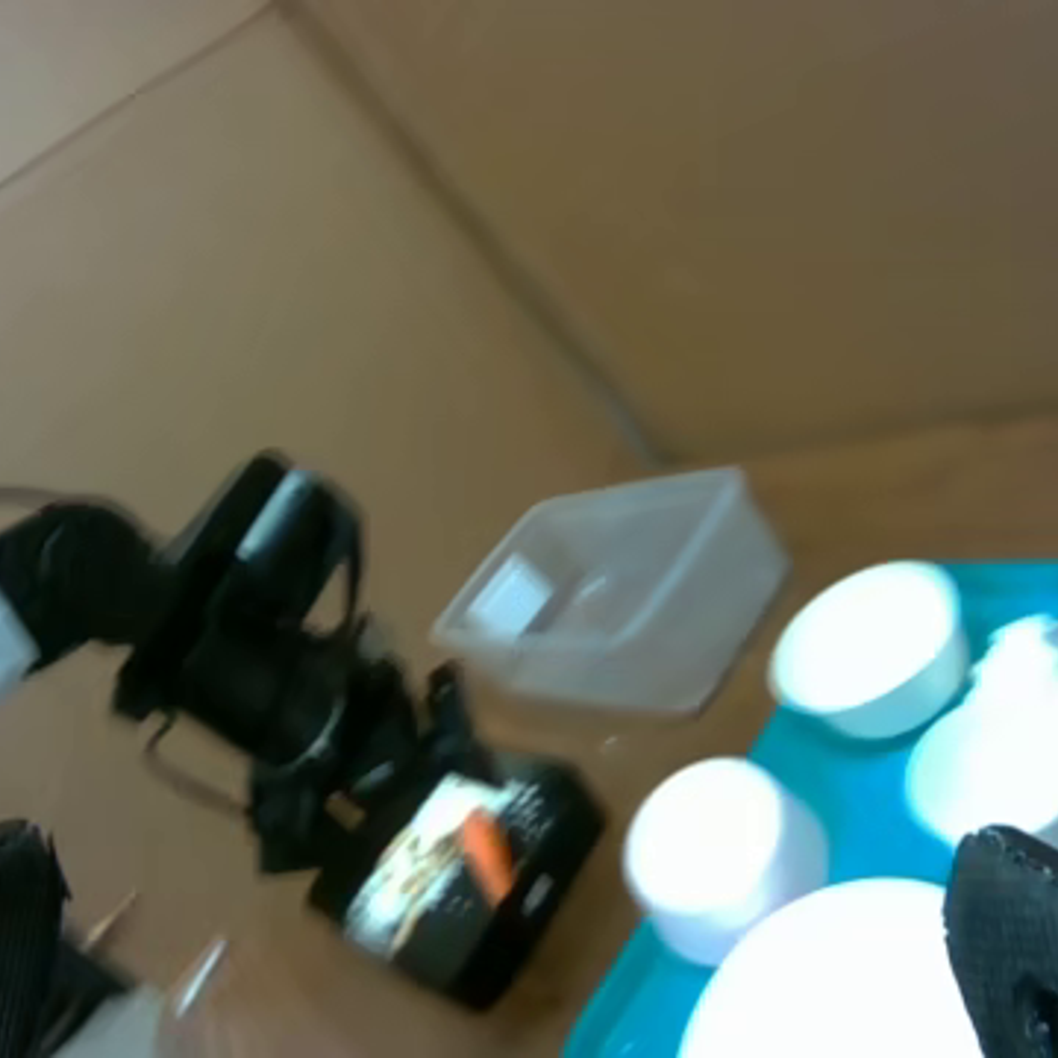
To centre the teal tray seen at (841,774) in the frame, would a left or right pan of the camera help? Right.
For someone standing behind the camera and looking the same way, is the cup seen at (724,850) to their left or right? Right.
